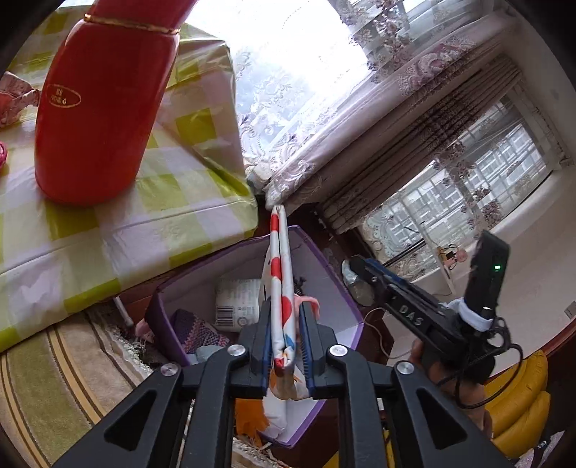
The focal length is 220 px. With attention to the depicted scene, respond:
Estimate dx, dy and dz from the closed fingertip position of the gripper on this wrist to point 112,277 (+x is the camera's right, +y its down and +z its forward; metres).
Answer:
(-0.142, -0.011, 0.013)

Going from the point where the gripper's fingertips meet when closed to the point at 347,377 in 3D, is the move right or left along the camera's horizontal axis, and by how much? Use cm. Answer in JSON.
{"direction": "right", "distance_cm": 2.2}

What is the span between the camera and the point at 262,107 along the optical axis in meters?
0.771

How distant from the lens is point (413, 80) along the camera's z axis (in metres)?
0.667

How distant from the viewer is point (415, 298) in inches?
5.89

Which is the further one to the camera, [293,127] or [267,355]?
[293,127]

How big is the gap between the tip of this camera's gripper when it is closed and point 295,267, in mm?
332

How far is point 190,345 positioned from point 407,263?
1984 millimetres

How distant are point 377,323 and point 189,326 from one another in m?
1.639

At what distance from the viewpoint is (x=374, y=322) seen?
156.6 centimetres

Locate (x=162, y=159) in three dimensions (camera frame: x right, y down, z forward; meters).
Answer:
(-0.161, -0.119, 0.246)

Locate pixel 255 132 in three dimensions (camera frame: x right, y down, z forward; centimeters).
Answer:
(-12.8, -53.2, 91.0)

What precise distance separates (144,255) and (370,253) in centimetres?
199.4

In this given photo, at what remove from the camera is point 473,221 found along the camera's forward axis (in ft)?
4.424

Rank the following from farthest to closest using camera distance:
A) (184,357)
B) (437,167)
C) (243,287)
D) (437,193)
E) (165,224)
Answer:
(437,193) → (437,167) → (243,287) → (165,224) → (184,357)

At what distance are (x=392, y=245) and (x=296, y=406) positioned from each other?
1860 mm

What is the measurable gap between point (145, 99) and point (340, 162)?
1076 millimetres

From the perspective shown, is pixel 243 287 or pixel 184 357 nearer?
pixel 184 357

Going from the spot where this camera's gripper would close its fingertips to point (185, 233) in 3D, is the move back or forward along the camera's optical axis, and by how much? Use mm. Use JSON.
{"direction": "forward", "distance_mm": 89}

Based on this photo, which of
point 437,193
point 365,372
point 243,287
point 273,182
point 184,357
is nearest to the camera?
point 365,372

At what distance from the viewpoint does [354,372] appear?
0.218 feet

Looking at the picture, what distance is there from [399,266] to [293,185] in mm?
1327

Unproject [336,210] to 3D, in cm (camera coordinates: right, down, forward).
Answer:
(42.4, -31.4, 174.1)

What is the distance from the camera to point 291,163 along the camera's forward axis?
117.3cm

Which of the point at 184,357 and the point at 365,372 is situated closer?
the point at 365,372

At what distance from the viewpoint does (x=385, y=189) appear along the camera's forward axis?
147.3 cm

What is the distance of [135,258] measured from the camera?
0.549 ft
